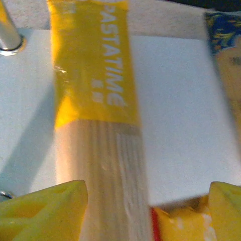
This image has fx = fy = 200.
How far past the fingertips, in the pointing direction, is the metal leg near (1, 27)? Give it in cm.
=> About 12.1 centimetres, forward only.
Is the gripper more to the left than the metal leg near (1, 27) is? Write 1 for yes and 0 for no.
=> 0
